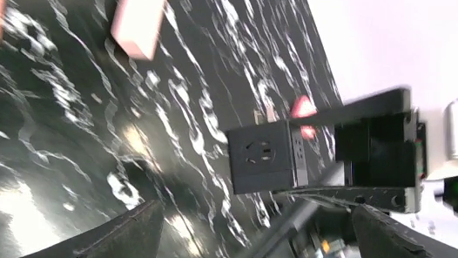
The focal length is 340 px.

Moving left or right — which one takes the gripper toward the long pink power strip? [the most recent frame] Left
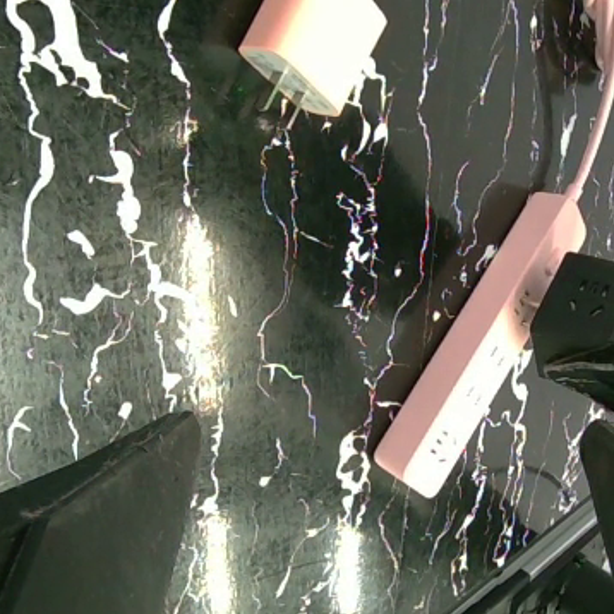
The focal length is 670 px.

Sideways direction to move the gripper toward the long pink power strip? Right
